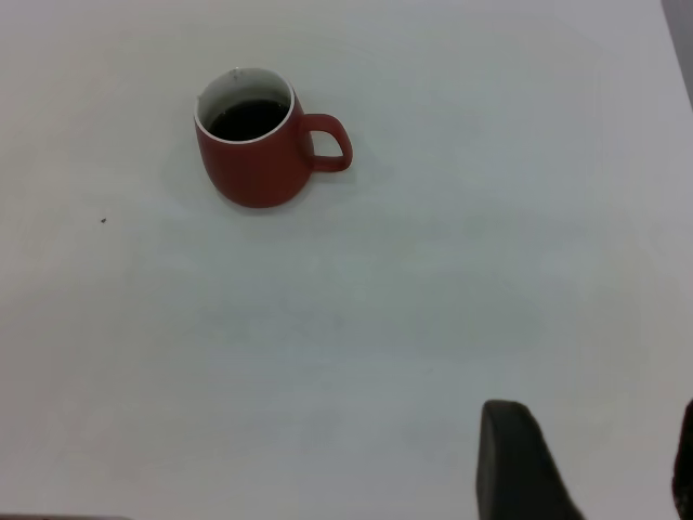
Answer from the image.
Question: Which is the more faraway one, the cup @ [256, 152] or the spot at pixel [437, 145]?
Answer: The spot at pixel [437, 145]

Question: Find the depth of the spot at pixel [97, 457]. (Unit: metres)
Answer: ~0.470 m

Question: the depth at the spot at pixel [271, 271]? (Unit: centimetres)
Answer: ~53.9 cm

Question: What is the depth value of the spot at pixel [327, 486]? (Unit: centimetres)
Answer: ~45.4 cm

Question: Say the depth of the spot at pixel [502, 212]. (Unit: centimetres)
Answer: ~55.9 cm

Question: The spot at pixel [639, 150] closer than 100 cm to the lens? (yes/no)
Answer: Yes

